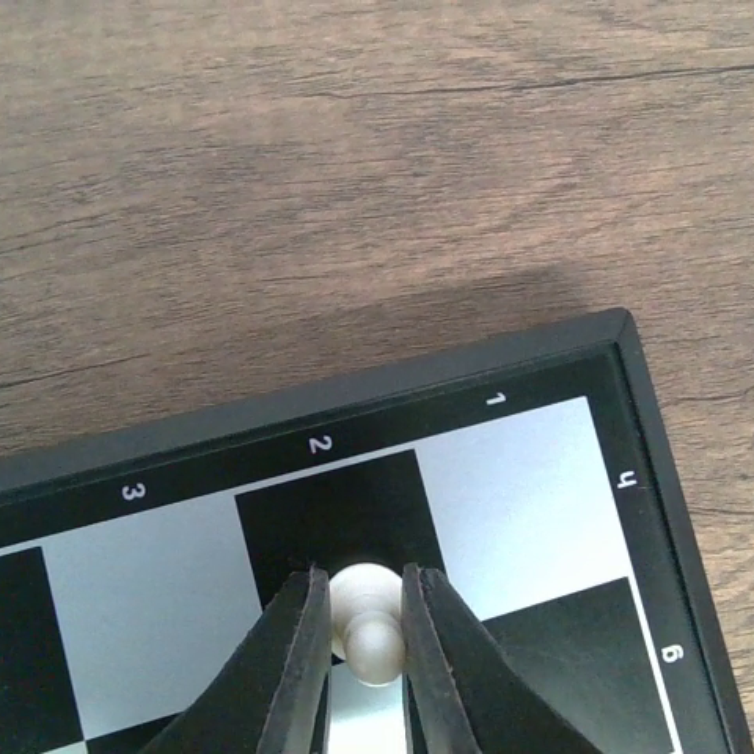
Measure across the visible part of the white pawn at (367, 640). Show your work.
Actual size ≈ 1.9 cm
Opposite edges: (364, 564), (370, 685)
Size in pixels = sqrt((370 - 364)^2 + (685 - 564)^2) = 121 px
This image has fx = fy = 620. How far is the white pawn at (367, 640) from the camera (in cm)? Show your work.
Distance = focal length * actual size / size in pixels = 620 * 1.9 / 121 = 9.7 cm
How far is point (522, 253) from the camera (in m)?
0.13
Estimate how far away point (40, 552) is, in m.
0.10
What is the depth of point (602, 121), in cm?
13.4
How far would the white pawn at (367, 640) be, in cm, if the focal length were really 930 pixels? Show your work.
Distance = focal length * actual size / size in pixels = 930 * 1.9 / 121 = 14.6 cm
